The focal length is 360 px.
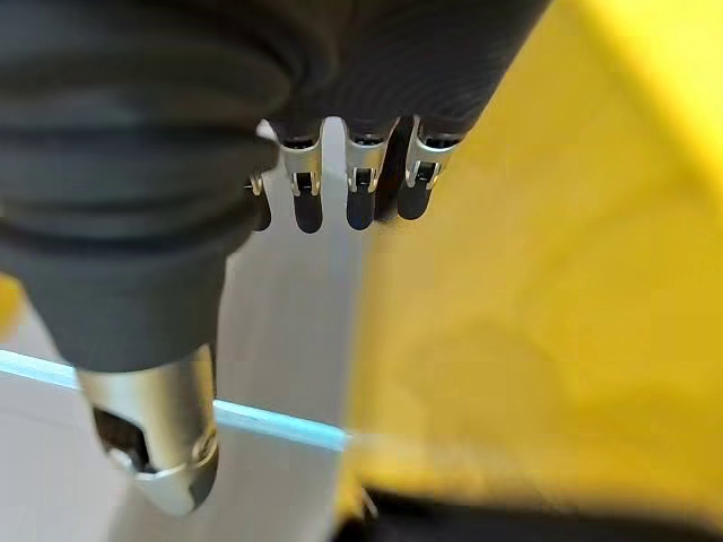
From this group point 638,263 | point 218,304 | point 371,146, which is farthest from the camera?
point 638,263

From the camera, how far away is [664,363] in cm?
13.9

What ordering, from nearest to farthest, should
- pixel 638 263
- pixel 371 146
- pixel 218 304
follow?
1. pixel 218 304
2. pixel 371 146
3. pixel 638 263

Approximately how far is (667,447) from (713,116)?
13.5 centimetres

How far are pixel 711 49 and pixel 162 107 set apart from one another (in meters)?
0.223

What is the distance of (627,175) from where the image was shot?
0.557ft

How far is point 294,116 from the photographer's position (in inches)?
3.36

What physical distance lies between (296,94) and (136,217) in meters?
0.042

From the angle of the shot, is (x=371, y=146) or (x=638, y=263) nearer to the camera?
(x=371, y=146)

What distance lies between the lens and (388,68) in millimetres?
67

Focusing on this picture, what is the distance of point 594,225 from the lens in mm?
177

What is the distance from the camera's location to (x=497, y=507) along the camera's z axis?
2.40 inches

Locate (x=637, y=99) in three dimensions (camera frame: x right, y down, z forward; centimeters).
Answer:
(14.3, -9.2, 17.3)

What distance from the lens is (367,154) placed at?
12.4 cm

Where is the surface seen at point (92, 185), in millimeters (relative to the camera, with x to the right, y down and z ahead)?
(-29, -12, 42)

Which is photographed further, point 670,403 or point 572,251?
point 572,251

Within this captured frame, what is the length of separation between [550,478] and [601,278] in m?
0.094

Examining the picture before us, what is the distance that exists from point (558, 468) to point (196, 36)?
19.6cm

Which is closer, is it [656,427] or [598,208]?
[656,427]

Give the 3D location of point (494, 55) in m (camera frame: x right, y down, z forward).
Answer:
(0.028, -0.043, 0.066)

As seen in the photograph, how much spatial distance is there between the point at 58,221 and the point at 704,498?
189mm

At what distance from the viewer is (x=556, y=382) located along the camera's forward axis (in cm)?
17.1

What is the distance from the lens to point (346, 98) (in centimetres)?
7.5
